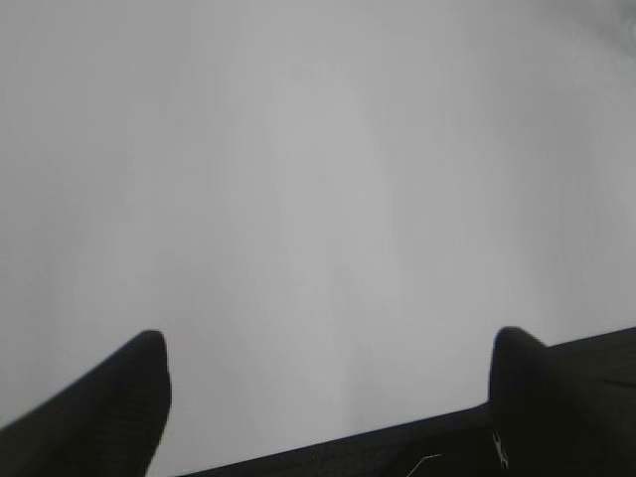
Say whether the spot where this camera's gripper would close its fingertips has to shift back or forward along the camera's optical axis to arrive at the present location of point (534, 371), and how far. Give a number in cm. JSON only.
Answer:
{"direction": "back", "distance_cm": 2.3}

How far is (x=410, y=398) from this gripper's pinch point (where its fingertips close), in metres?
0.198

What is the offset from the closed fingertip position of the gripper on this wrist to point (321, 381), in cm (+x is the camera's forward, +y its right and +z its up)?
(18.2, -0.1, -6.2)

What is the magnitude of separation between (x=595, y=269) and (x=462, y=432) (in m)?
0.139

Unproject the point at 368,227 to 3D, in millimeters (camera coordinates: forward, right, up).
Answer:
(338, 35, -3)

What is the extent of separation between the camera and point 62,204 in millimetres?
350

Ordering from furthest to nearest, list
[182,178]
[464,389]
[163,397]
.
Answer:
[182,178] → [464,389] → [163,397]

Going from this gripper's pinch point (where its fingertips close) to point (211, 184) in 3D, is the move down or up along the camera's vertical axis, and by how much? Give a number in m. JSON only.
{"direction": "up", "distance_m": 0.063}

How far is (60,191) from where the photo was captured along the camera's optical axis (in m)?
0.354

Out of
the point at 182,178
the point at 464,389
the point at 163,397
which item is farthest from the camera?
the point at 182,178

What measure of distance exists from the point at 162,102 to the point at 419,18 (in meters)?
0.218

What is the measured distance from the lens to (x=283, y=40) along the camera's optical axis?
15.71 inches

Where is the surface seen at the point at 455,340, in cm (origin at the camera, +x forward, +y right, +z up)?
(30.9, 8.7, -7.4)

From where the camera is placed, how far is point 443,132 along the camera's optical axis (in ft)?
1.194

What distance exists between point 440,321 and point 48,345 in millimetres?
251

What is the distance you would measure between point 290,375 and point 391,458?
0.245 feet

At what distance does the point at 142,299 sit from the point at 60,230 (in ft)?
0.266

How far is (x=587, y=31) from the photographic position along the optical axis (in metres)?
0.394

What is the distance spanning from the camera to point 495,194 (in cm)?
34.5

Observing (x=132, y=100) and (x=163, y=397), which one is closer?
(x=163, y=397)

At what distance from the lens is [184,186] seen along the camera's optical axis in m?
0.353

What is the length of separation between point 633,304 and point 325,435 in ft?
0.693

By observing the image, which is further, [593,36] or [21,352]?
[593,36]

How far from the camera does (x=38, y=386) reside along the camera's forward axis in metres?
0.305

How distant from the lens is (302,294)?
32.2 centimetres

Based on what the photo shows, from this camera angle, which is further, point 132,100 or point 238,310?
point 132,100

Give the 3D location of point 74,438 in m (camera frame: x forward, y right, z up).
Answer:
(0.078, -0.038, -0.034)
